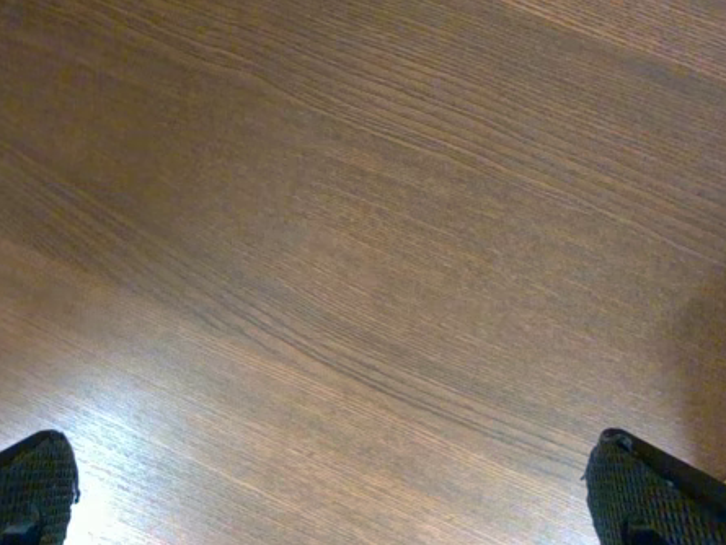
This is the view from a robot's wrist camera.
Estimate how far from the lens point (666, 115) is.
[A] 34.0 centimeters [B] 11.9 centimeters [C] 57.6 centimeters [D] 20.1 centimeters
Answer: A
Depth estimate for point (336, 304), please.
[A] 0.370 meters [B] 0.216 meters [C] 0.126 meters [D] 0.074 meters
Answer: A
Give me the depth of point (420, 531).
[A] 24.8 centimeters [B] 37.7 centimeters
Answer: B
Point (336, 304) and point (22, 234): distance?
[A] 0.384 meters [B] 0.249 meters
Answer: B
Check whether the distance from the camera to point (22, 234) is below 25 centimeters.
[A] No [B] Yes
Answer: A
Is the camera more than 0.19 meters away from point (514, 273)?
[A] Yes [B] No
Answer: A
